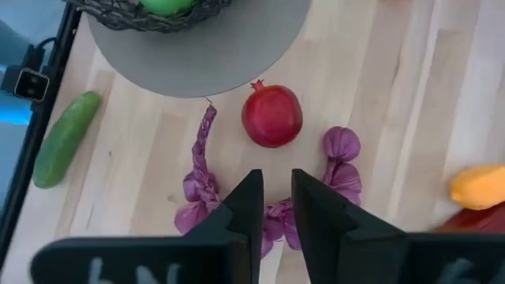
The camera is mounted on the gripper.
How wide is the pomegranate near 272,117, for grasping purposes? 78 mm
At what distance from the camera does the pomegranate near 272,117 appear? 309 mm
